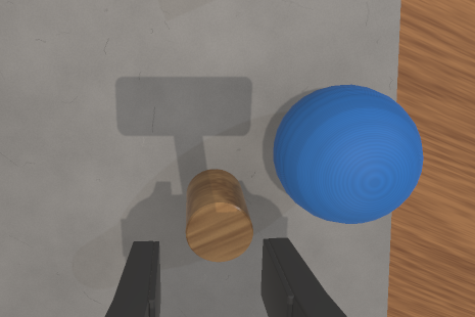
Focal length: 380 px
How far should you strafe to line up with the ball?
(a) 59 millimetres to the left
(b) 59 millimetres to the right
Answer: (b) 59 millimetres to the right
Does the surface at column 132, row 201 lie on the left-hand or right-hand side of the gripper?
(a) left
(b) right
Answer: (a) left
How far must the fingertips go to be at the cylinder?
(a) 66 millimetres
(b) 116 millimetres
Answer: (a) 66 millimetres
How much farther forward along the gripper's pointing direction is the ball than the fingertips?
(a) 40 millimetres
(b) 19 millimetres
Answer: (a) 40 millimetres
